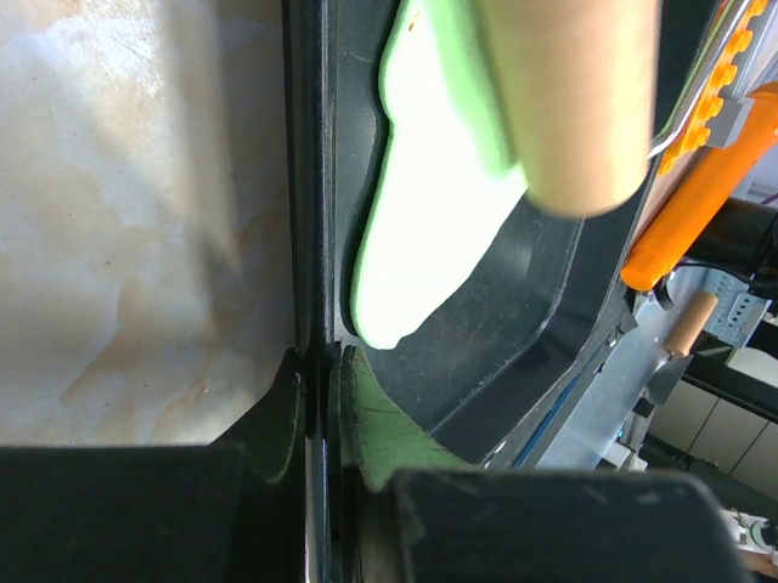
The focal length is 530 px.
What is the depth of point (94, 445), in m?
0.119
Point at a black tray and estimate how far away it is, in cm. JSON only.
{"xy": [479, 373], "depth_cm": 27.6}
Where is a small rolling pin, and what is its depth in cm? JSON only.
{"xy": [693, 321], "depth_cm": 76.9}
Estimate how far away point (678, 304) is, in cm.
71.1
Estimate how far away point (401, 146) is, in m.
0.145
